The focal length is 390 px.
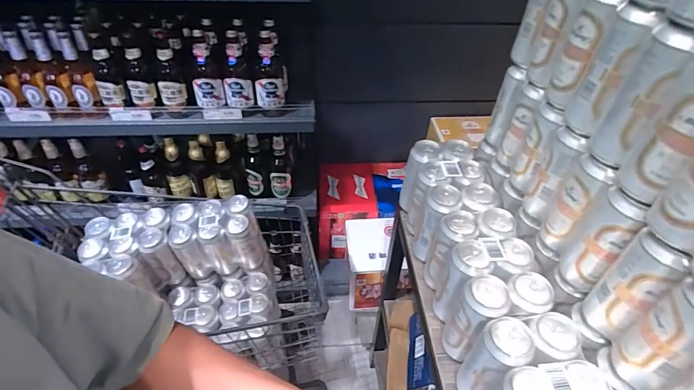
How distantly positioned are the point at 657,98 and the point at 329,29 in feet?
3.389

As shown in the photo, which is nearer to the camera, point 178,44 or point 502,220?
point 502,220

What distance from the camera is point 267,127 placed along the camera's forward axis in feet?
3.609

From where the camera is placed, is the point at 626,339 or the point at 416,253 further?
the point at 416,253

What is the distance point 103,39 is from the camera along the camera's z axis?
3.183 feet

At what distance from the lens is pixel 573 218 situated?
1.798 feet

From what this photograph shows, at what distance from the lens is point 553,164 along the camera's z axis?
0.591 m

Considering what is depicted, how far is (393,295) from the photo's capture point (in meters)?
1.157

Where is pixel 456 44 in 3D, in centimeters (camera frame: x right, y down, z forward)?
(39.9, -54.7, 140.9)

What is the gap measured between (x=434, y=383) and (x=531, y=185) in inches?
18.01

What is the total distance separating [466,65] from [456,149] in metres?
0.823

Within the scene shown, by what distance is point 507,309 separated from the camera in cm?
54.1

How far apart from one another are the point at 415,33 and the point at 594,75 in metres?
0.968

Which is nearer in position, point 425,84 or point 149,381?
point 149,381

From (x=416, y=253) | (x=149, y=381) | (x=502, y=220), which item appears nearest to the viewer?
(x=149, y=381)

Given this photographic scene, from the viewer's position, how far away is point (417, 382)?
85.4 centimetres

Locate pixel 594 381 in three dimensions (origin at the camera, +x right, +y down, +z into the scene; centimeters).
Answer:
(29.6, 22.3, 46.4)

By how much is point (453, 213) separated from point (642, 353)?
1.026 feet

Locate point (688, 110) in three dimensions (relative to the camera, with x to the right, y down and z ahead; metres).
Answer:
(0.327, -0.080, 0.371)

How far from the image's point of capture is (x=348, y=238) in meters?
1.489

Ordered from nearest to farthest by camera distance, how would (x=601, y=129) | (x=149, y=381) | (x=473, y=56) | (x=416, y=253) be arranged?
1. (x=149, y=381)
2. (x=601, y=129)
3. (x=416, y=253)
4. (x=473, y=56)

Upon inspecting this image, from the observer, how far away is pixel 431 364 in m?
0.847

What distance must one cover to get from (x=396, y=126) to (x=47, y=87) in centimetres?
121.4
